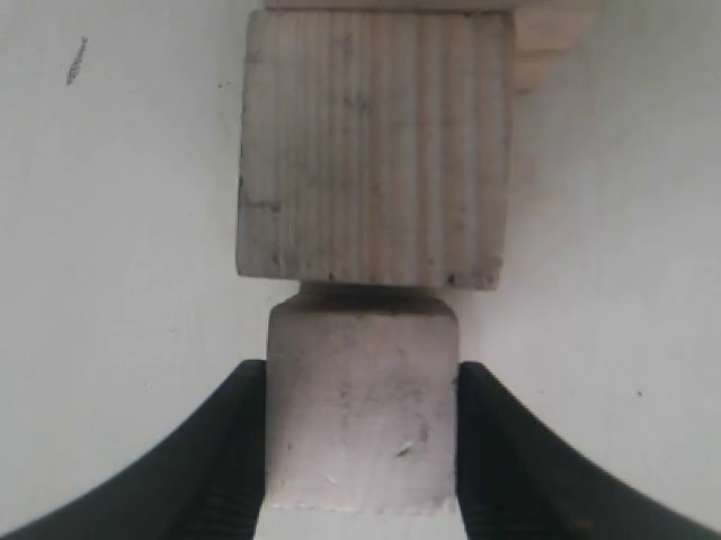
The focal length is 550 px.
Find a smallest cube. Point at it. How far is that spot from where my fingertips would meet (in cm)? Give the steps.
Where the fingertips would meet: at (356, 395), depth ≈ 12.0 cm
Smallest cube: at (363, 417), depth ≈ 9.9 cm
Ahead = object depth − fingertip depth = 9.9 − 12.0 = -2.1 cm
Right of the fingertips ≈ 0.1 cm
Down from the fingertips ≈ -0.2 cm
Total distance = √(ahead² + right² + down²) = √((-2.1)² + 0.1² + (-0.2)²) = 2.1 cm
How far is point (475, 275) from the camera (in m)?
0.097
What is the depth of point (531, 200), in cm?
14.7
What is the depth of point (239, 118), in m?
0.153
